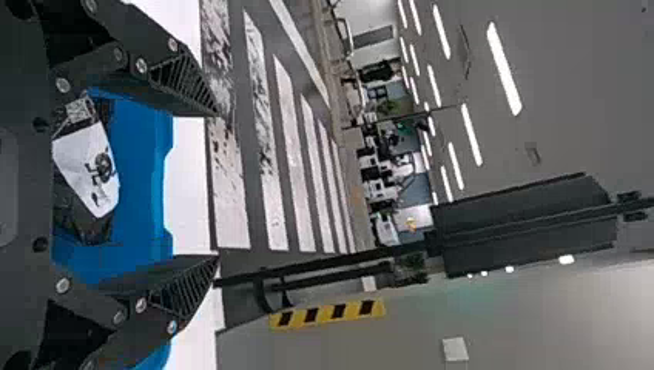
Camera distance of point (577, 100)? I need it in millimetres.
about 2916 mm
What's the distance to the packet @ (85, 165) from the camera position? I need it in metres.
about 0.245 m
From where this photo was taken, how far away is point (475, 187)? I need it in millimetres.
about 6864 mm
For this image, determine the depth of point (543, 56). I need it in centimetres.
about 330.5 cm
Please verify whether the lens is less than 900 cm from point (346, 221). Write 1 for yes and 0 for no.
1
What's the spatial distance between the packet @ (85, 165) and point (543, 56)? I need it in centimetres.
about 402.1 cm
